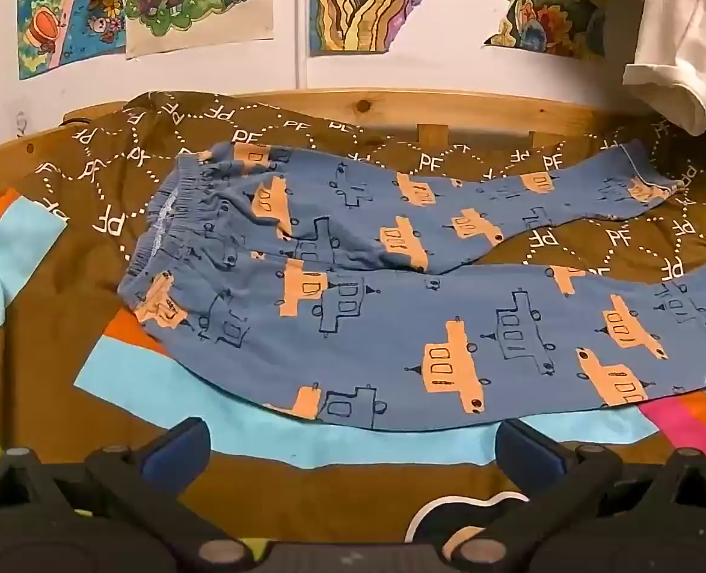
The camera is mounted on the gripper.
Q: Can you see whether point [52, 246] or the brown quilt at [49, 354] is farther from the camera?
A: Point [52, 246]
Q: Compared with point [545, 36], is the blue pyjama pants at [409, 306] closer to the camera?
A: Yep
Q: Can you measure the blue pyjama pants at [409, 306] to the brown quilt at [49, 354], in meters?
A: 0.271 m
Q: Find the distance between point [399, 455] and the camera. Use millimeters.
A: 250 mm
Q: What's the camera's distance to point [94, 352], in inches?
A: 9.1 in
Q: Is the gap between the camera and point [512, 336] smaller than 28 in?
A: Yep
